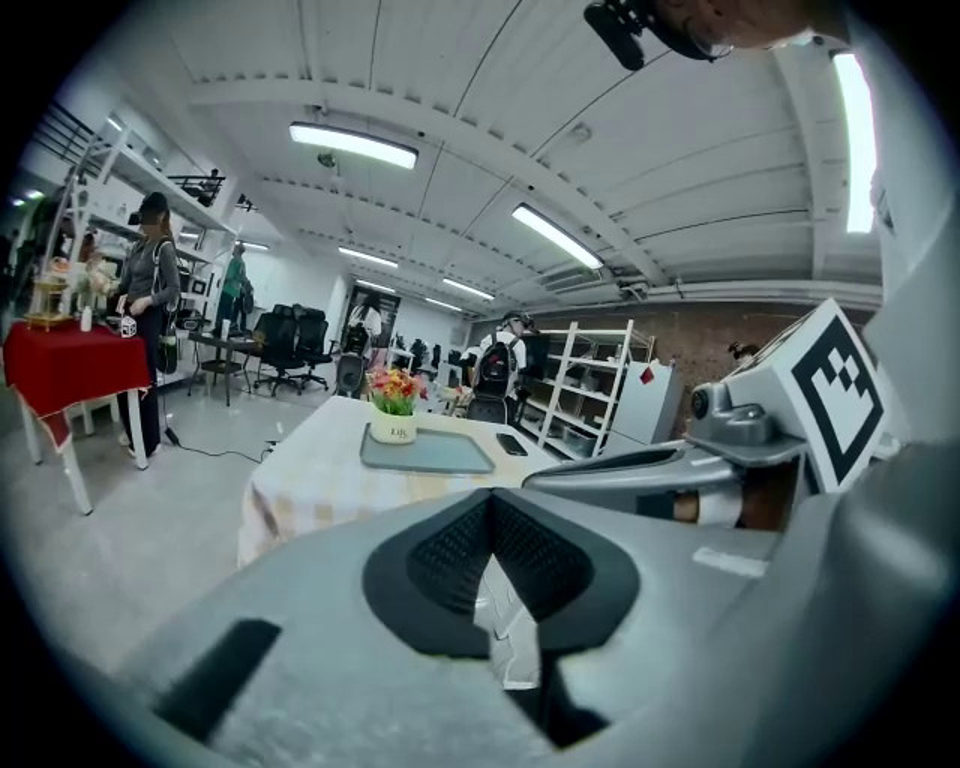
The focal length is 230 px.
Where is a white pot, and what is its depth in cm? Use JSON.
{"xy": [395, 431], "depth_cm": 55.5}
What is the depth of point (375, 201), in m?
2.569
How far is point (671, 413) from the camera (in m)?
2.126
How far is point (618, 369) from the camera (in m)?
2.469
